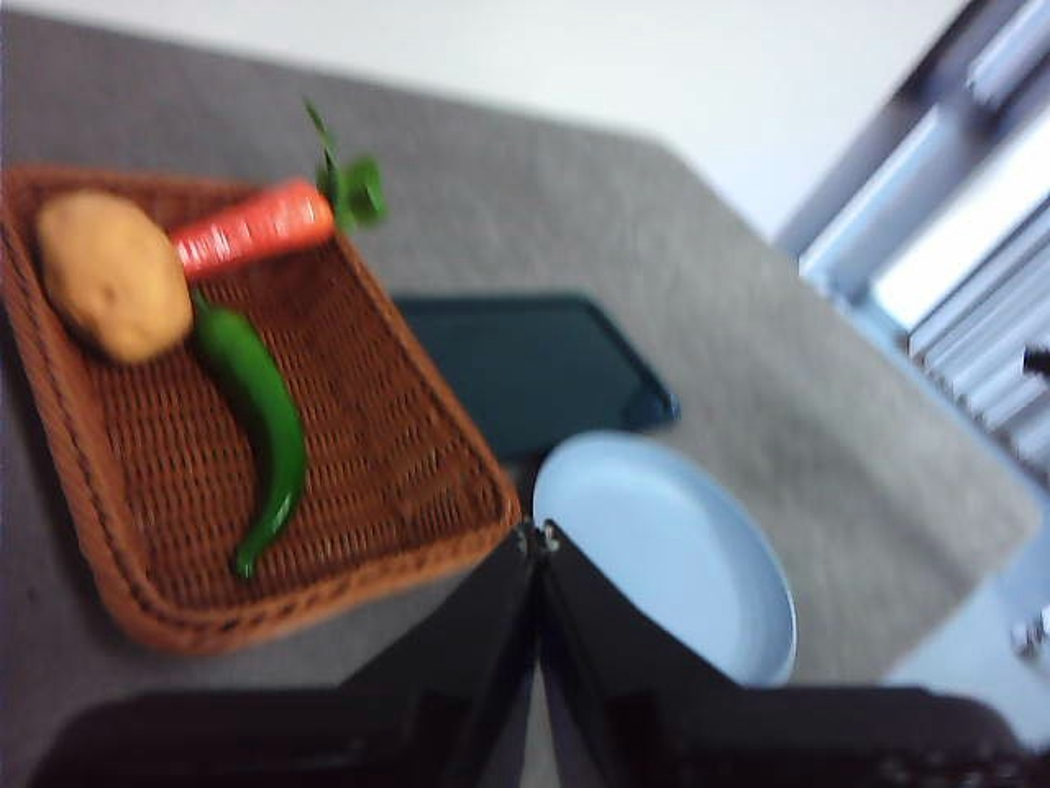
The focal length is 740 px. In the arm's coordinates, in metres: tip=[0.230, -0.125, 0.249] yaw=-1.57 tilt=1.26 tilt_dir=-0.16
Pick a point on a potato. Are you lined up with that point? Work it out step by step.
Potato: pixel (109, 273)
Where the gripper would land if lowered vertically: below the picture
Gap right in the picture ≈ -0.150 m
Gap up in the picture ≈ 0.231 m
Picture right, in the arm's axes = (cos(yaw), sin(yaw)) = (cos(-1.57), sin(-1.57)) = (0.001, -1.000)
Picture up, in the arm's axes = (-sin(yaw), cos(yaw)) = (1.000, 0.001)
Move = gap right * picture right + gap up * picture up = -0.150 * (0.001, -1.000) + 0.231 * (1.000, 0.001) = (0.231, 0.150) m
Goal = tip + move = (0.230, -0.125) + (0.231, 0.150) = (0.461, 0.025) m
Distance to move = sqrt(0.231^2 + 0.150^2) = 0.275 m
Lined up (within 0.02 m)? 0.275 >= 0.02, so no
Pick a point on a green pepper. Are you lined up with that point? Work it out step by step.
Green pepper: pixel (260, 430)
Where the gripper would land if lowered vertically: below the picture
Gap right in the picture ≈ -0.061 m
Gap up in the picture ≈ 0.200 m
Picture right, in the arm's axes = (cos(yaw), sin(yaw)) = (cos(-1.57), sin(-1.57)) = (0.001, -1.000)
Picture up, in the arm's axes = (-sin(yaw), cos(yaw)) = (1.000, 0.001)
Move = gap right * picture right + gap up * picture up = -0.061 * (0.001, -1.000) + 0.200 * (1.000, 0.001) = (0.200, 0.061) m
Goal = tip + move = (0.230, -0.125) + (0.200, 0.061) = (0.430, -0.064) m
Distance to move = sqrt(0.200^2 + 0.061^2) = 0.209 m
Lined up (within 0.02 m)? 0.209 >= 0.02, so no
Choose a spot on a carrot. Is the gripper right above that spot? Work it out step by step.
Carrot: pixel (251, 227)
Where the gripper would land if lowered vertically: below the picture
Gap right in the picture ≈ -0.107 m
Gap up in the picture ≈ 0.320 m
Picture right, in the arm's axes = (cos(yaw), sin(yaw)) = (cos(-1.57), sin(-1.57)) = (0.001, -1.000)
Picture up, in the arm's axes = (-sin(yaw), cos(yaw)) = (1.000, 0.001)
Move = gap right * picture right + gap up * picture up = -0.107 * (0.001, -1.000) + 0.320 * (1.000, 0.001) = (0.320, 0.107) m
Goal = tip + move = (0.230, -0.125) + (0.320, 0.107) = (0.550, -0.018) m
Distance to move = sqrt(0.320^2 + 0.107^2) = 0.337 m
Lined up (within 0.02 m)? 0.337 >= 0.02, so no
